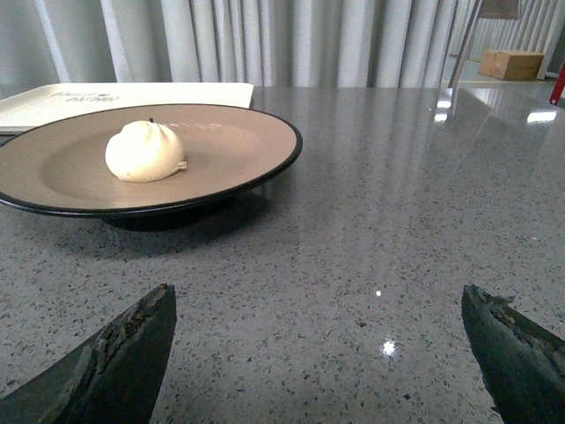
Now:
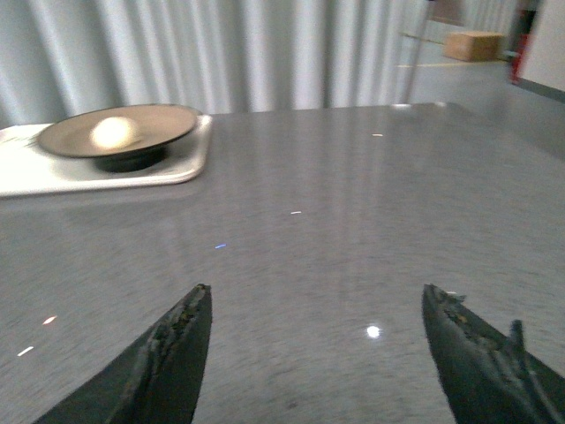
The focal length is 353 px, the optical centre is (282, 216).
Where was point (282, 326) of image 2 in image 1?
[343, 254]
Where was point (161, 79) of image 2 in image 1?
[207, 47]
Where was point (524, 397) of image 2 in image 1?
on the gripper
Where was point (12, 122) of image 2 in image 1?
[58, 81]
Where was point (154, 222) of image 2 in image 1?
hidden
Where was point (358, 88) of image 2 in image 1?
[406, 71]
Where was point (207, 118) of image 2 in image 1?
[250, 88]
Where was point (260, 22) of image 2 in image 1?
out of view
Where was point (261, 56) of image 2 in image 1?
[310, 29]
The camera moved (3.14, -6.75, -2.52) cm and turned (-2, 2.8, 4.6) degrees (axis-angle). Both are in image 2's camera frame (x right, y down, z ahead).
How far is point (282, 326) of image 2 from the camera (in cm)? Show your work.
In image 1: (343, 254)
Lens distortion: small
Corrected for the turn = (343, 254) rotated by (2, -2.8, -4.6) degrees = (328, 237)
Parallax in y = 237 - 326 = -89 px
Pixels from centre = 237 - 216 = 21 px
Depth = (focal length × move down - pixels from centre × move ahead) / parallax = (353 × (-6.75) - 21 × (-2.52)) / (-89) = (-2382.75 - (-52.92)) / (-89) = -2329.83 / (-89) = 26.2 cm
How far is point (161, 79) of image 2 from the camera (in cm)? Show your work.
In image 1: (207, 47)
Lens distortion: small
Corrected for the turn = (207, 47) rotated by (2, -2.8, -4.6) degrees = (173, 37)
Parallax in y = 37 - 79 = -42 px
Pixels from centre = 37 - 216 = -179 px
Depth = (focal length × move down - pixels from centre × move ahead) / parallax = (353 × (-6.75) - (-179) × (-2.52)) / (-42) = (-2382.75 - 451.08) / (-42) = -2833.83 / (-42) = 67.5 cm
